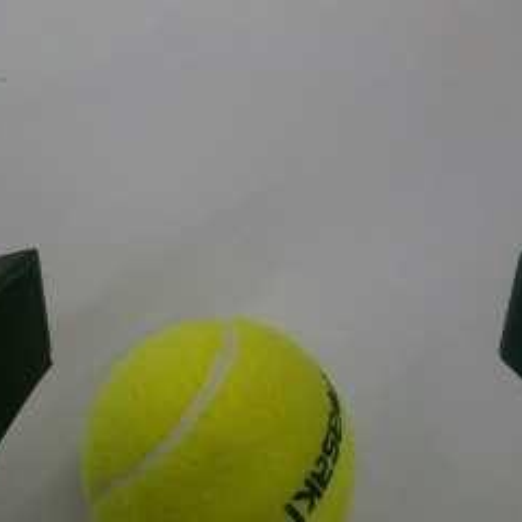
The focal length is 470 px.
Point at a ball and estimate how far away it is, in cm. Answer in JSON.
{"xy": [220, 425], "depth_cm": 9.1}
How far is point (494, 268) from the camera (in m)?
0.214
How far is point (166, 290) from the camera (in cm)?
17.1
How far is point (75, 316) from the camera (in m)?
0.159
